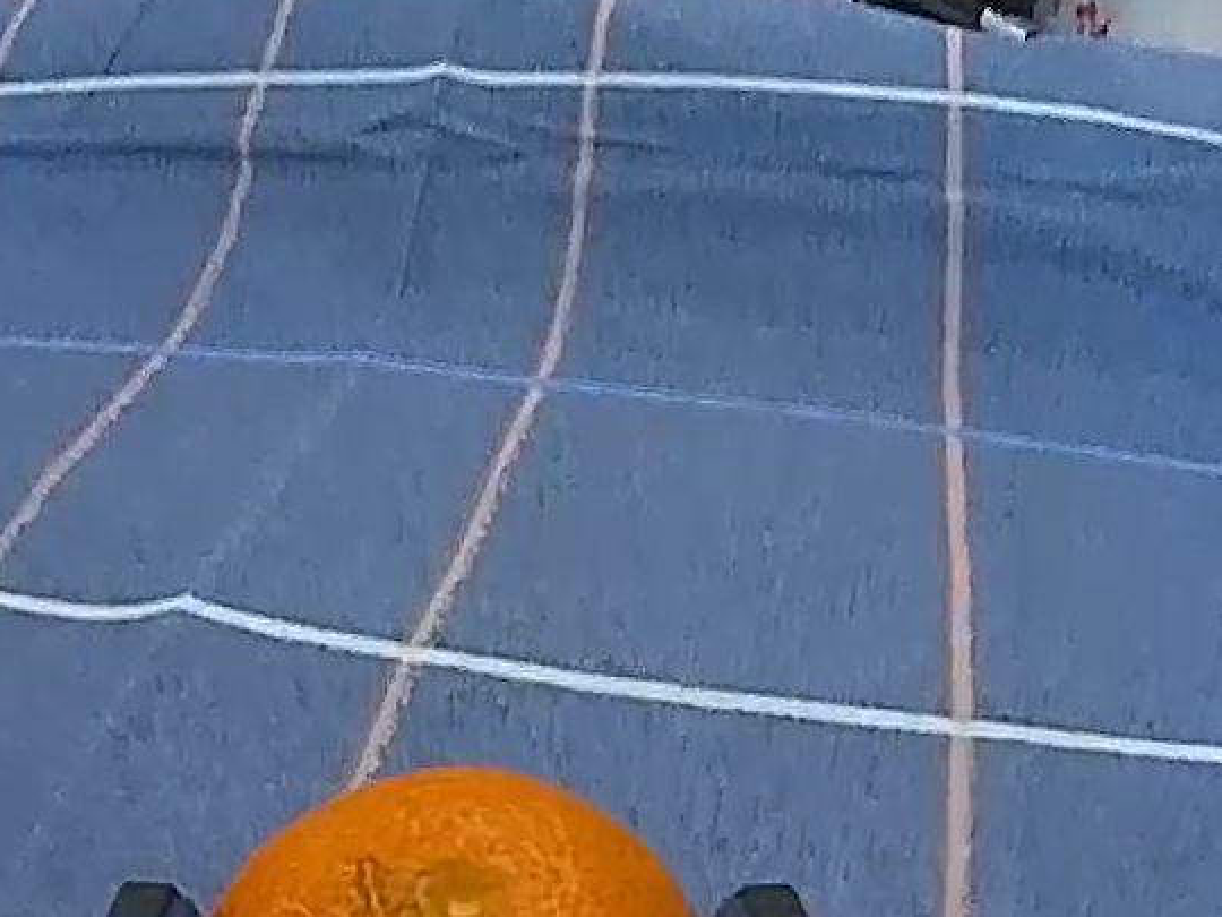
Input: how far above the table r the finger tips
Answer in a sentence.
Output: To bring its tips level with the table, the hand must descend 1.7 inches.
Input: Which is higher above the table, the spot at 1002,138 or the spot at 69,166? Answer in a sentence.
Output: The one that's higher is the spot at 1002,138.
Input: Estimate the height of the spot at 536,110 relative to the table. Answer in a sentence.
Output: Relative to the table, the height of the spot at 536,110 is 1.5 inches.
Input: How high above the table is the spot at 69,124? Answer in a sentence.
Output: Relative to the table, the height of the spot at 69,124 is 1.2 inches.
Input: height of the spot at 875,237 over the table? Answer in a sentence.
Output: The spot at 875,237 is 0.8 inches above the table.
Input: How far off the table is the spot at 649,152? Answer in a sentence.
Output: Relative to the table, the height of the spot at 649,152 is 1.2 inches.
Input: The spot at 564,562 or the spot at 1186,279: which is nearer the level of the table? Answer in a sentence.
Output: The one that's lower is the spot at 564,562.
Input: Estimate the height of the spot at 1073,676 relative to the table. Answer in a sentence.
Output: Measured up from the table, the spot at 1073,676 is at 0.0 inches.
